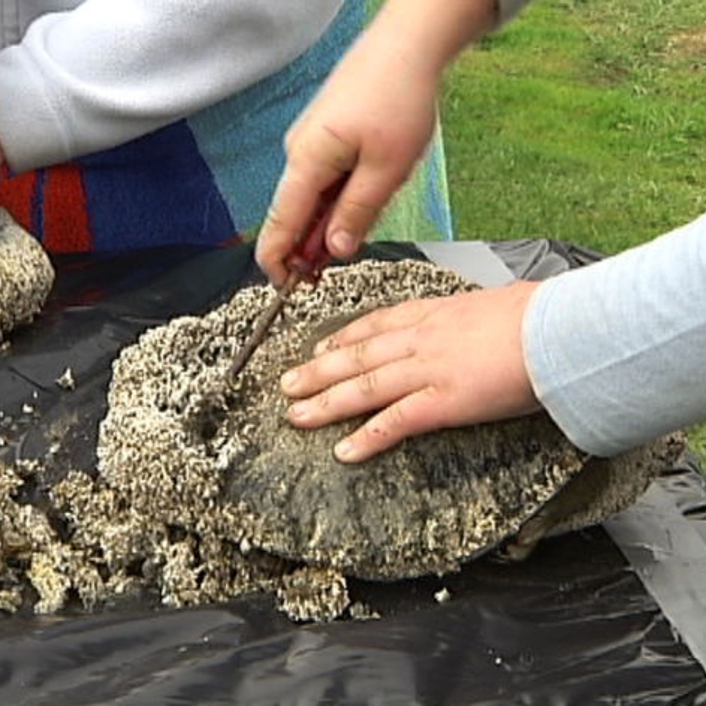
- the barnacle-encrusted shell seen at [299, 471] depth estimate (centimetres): 143.8
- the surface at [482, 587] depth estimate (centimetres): 141.4
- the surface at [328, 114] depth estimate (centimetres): 146.5
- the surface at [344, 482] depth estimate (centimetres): 142.8
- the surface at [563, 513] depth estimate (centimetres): 145.6
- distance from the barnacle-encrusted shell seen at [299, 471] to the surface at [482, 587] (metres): 0.122
